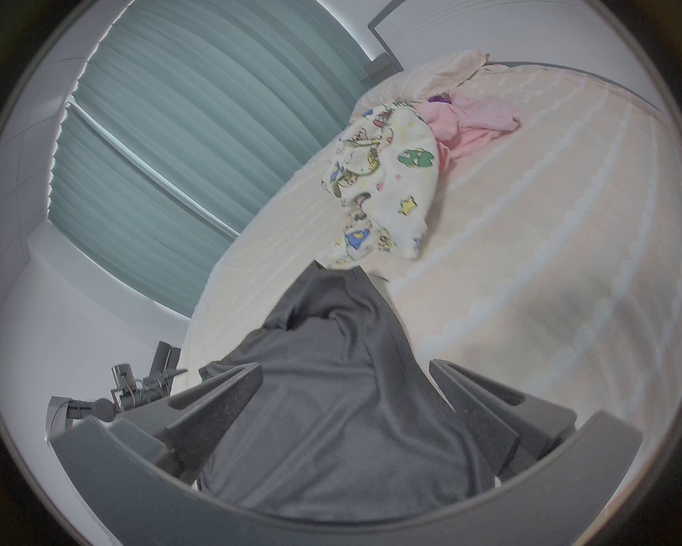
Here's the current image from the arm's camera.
Input: Please tell me whether the spot at pixel column 482, row 163 or the spot at pixel column 207, row 324 is farther from the camera.
Output: the spot at pixel column 207, row 324
Input: For the spot at pixel column 388, row 225 and the spot at pixel column 277, row 378, whose distance to the camera is larger?
Output: the spot at pixel column 277, row 378
Input: What's the distance from my viewpoint to the spot at pixel column 255, row 154?
Output: around 1180 mm
Input: Between the spot at pixel column 273, row 261 and the spot at pixel column 440, row 430, what's closest to the camera?
Output: the spot at pixel column 440, row 430
